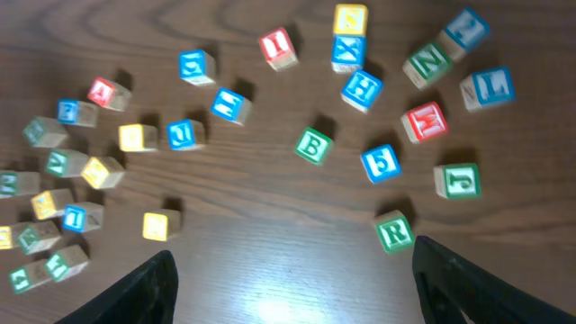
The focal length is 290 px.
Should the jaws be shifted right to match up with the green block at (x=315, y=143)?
yes

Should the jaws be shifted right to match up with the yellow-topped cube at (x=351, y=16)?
yes

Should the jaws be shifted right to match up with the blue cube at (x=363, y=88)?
yes

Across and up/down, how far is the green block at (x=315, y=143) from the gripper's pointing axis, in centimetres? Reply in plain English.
The in-plane displacement from the gripper axis to the green block at (x=315, y=143) amounts to 3.0cm right and 3.9cm down.

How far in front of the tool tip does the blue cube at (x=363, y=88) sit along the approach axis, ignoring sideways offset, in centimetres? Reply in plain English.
In the gripper's forward direction, the gap from the tips to the blue cube at (x=363, y=88) measures 22.5cm.

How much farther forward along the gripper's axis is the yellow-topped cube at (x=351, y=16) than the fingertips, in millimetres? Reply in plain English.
Along the tool axis, the yellow-topped cube at (x=351, y=16) sits beyond the tool tip by 257mm.

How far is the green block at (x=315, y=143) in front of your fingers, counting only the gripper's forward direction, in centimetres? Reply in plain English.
To be level with the green block at (x=315, y=143), the gripper must still advance 21.2cm.

